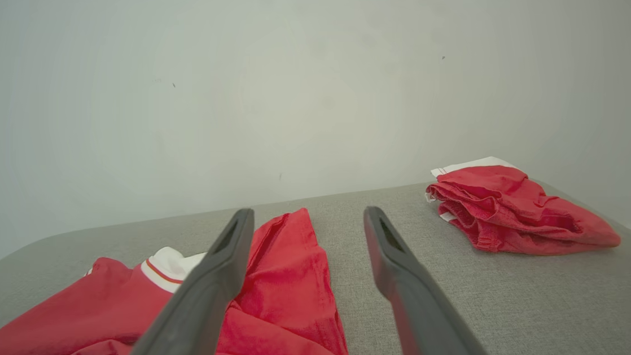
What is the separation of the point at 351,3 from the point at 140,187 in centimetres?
65.0

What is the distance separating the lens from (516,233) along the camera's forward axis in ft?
0.871

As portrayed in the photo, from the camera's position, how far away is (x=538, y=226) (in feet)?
0.879

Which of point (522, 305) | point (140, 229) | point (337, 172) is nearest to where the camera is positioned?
point (522, 305)

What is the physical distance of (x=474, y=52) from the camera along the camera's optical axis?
56.6 cm

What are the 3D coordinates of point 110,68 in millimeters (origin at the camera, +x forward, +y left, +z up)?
(631, 456, 241)

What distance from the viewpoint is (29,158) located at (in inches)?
28.06

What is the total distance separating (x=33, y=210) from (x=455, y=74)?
1.149 meters

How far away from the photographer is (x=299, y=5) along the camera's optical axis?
22.38 inches

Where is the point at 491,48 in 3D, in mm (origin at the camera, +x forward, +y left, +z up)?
(561, -348, 255)

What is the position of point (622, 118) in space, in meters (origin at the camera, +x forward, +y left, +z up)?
(0.574, -0.663, 0.130)

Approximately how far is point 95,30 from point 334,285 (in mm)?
730

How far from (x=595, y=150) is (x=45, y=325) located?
969 mm

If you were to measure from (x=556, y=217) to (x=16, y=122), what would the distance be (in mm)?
1098

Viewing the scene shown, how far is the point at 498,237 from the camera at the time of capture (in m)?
0.272

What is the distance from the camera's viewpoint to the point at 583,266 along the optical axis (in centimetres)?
25.1

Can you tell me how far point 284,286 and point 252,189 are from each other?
445 mm

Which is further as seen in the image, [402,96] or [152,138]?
[152,138]

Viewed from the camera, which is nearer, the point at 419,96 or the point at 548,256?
the point at 548,256

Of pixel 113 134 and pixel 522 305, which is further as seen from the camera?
pixel 113 134

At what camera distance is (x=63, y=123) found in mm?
677

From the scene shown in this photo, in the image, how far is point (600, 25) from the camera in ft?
1.746

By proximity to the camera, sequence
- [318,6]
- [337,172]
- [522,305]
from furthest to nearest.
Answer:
1. [337,172]
2. [318,6]
3. [522,305]
